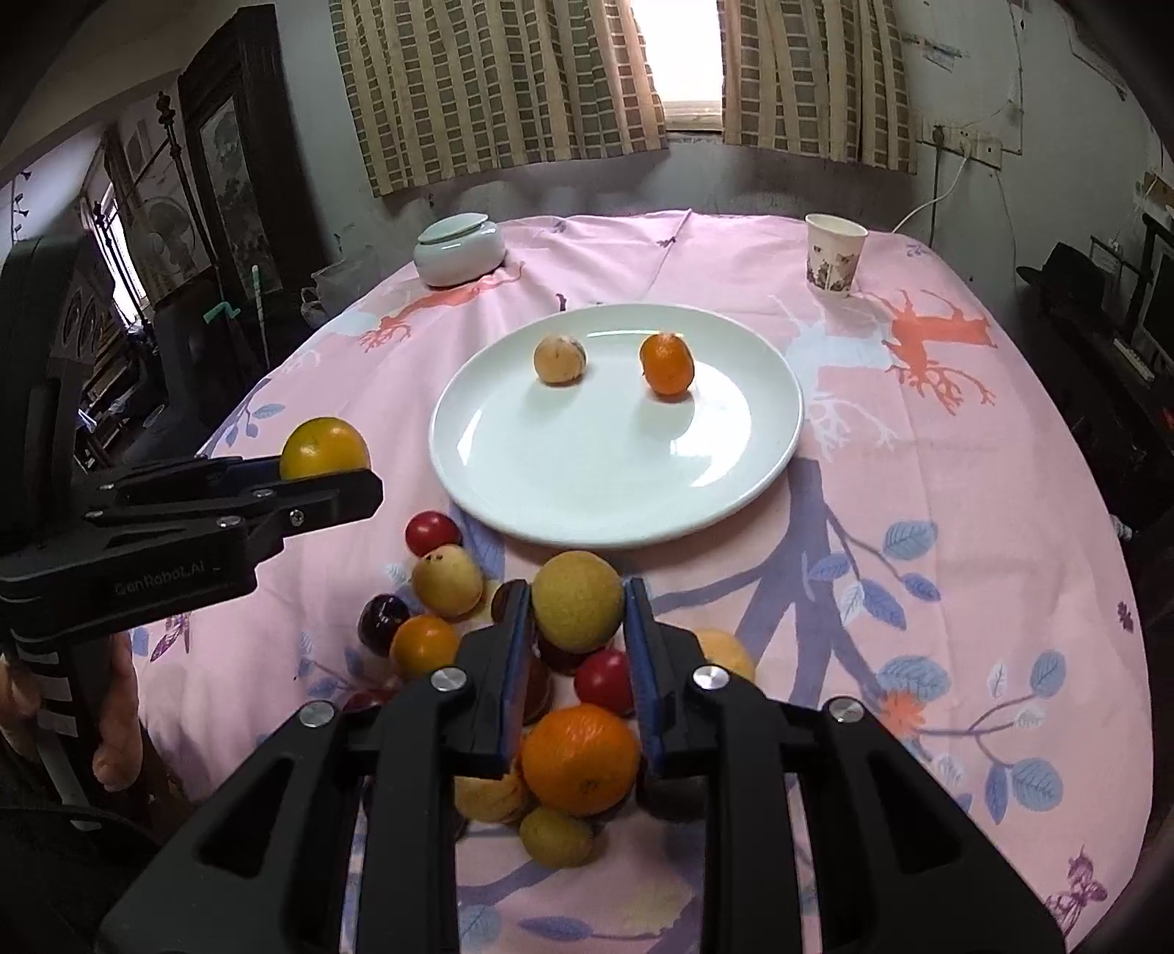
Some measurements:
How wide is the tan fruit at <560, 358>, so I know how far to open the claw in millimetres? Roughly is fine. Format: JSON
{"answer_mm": 42}

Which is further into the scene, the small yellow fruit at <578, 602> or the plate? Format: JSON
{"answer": "plate"}

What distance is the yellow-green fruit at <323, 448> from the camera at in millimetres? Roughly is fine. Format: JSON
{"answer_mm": 148}

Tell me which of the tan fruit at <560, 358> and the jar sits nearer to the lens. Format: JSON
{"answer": "tan fruit"}

